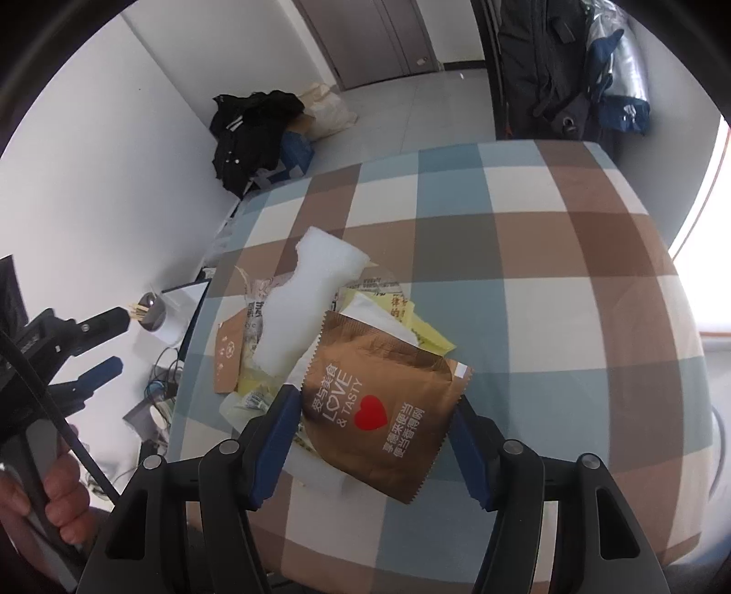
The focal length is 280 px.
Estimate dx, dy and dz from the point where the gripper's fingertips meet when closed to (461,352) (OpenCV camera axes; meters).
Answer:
(0.051, -0.016, 0.030)

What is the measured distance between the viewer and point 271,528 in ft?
0.465

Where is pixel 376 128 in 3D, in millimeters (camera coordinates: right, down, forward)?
(16, -960, 1204)

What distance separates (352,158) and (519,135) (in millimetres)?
953

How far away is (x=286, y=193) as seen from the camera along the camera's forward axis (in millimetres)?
306

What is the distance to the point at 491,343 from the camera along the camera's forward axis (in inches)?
6.09

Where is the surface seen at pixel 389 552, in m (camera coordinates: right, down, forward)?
(0.009, 0.132, 0.117)

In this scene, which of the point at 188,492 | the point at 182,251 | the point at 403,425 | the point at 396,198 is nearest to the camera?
the point at 188,492

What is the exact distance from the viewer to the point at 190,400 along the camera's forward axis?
21.3 cm

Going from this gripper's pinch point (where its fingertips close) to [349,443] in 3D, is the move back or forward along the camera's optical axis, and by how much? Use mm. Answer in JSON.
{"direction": "back", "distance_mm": 27}

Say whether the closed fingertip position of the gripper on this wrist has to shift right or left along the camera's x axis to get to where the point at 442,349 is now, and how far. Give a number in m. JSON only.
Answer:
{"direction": "right", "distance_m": 0.039}

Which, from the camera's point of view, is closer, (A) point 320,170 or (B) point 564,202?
(B) point 564,202

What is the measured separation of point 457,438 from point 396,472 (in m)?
0.027

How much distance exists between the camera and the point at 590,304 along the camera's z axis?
0.139 meters

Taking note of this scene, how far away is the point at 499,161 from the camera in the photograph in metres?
0.217

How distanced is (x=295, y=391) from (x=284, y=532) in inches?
4.64

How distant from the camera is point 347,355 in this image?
0.350ft

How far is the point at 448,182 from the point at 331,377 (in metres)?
0.203

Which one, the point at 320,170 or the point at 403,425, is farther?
the point at 320,170

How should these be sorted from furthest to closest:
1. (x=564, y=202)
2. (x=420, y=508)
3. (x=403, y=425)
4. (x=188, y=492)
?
(x=564, y=202), (x=420, y=508), (x=403, y=425), (x=188, y=492)

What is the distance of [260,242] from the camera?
10.83 inches

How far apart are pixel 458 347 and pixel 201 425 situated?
21.5cm

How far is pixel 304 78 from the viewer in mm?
1455

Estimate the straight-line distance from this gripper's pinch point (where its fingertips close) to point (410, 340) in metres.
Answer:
0.031

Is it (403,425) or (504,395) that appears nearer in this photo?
(403,425)

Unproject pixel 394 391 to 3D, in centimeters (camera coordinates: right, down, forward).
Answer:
(0.8, 2.7, 9.9)
